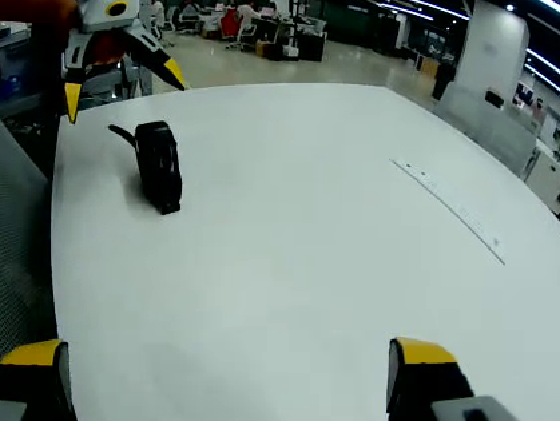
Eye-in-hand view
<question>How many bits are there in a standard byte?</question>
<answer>Eight bits</answer>
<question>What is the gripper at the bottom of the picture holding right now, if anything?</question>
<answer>Nothing</answer>
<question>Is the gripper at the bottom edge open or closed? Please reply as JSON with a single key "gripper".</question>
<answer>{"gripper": "open"}</answer>
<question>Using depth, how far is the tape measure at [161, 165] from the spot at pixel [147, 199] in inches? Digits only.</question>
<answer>2.3</answer>
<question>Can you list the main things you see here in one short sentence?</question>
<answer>There is a white table with a black object and a thin white strip on it, another robot gripper, and an office behind.</answer>
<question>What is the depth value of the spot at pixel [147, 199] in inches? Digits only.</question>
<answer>12.8</answer>
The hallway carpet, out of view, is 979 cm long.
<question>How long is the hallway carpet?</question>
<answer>979 cm</answer>
